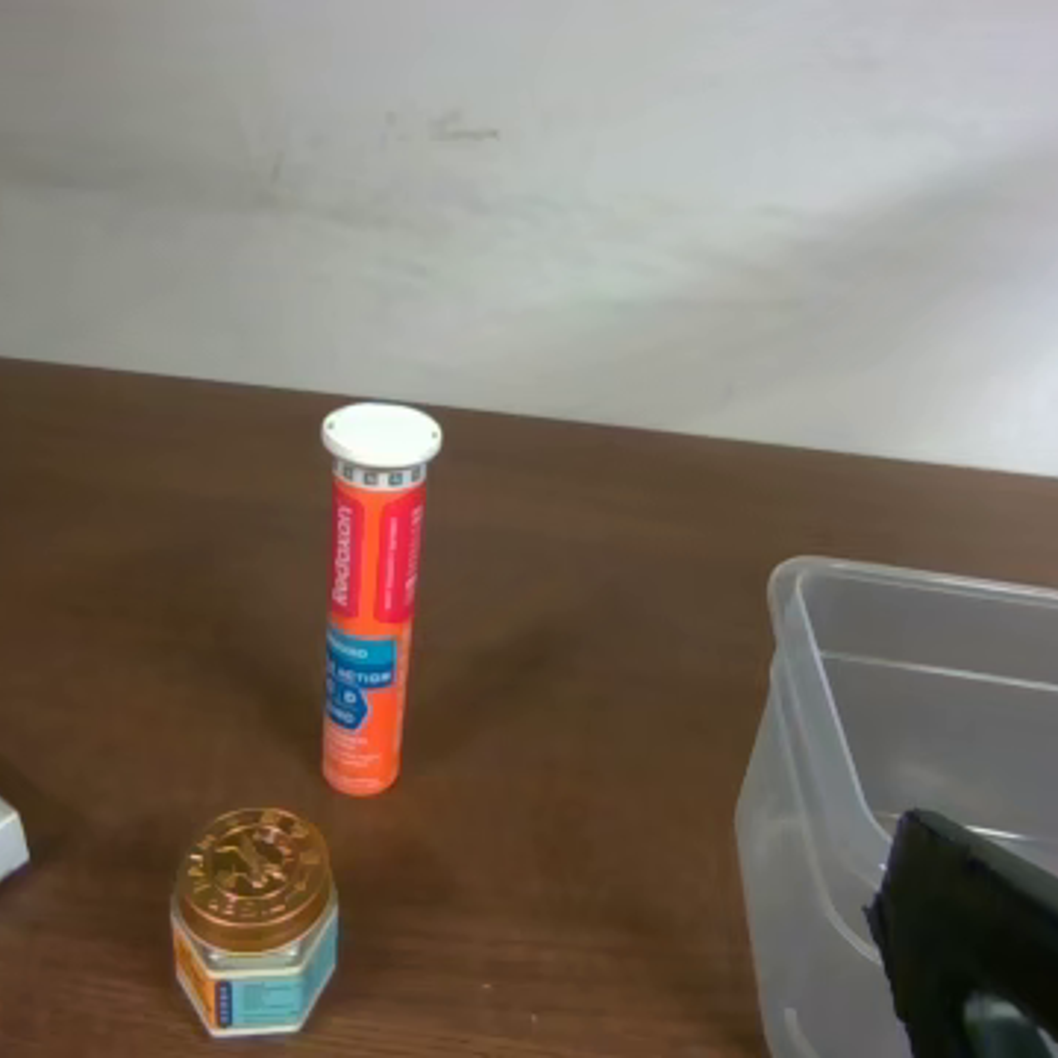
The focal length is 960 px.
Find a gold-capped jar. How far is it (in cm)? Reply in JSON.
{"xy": [254, 894], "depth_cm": 23.6}
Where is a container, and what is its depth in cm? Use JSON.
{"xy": [377, 436], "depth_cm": 27.7}
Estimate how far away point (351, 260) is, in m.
0.60
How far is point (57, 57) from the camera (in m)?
0.56
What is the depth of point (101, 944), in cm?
27.6
